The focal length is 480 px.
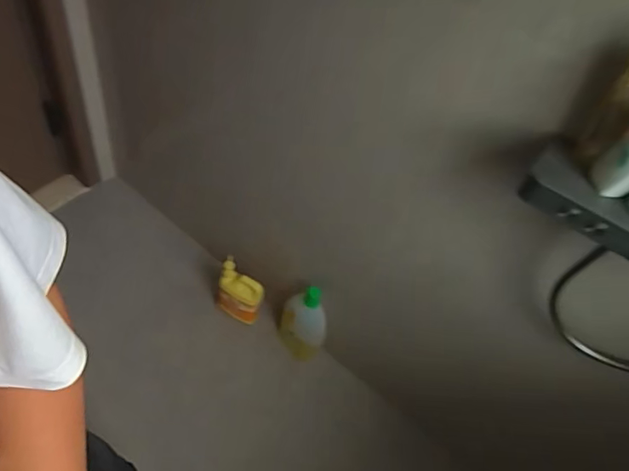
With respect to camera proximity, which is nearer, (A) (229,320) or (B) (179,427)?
(B) (179,427)

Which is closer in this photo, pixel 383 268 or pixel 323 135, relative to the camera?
pixel 323 135

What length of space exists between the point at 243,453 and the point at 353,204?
818mm

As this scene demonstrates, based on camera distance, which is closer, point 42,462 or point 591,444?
point 42,462

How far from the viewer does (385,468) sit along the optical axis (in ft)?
4.86

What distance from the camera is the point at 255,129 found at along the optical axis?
136.1cm

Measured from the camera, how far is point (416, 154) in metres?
1.29

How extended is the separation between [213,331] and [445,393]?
0.77 m

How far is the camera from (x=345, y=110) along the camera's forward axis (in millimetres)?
1239

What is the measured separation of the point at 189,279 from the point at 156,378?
378 mm

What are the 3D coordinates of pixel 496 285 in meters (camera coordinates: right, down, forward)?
(0.502, 0.137, 1.408)

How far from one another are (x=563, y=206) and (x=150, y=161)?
144.1 centimetres

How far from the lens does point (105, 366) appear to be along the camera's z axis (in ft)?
4.84

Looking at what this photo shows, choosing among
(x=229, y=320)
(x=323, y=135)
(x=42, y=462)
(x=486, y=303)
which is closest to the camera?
(x=42, y=462)

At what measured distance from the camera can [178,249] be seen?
1.76 metres

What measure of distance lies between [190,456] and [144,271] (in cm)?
66.4

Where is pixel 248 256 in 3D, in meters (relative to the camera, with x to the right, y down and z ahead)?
(-0.240, 0.072, 1.665)

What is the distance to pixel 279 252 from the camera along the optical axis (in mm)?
1623

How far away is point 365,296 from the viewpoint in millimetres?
1581

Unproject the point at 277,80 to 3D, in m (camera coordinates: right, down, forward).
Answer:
(-0.099, -0.397, 1.196)

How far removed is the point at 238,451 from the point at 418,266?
776 mm

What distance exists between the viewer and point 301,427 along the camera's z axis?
1518mm

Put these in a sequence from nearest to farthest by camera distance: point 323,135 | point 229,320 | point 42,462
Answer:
point 42,462 < point 323,135 < point 229,320
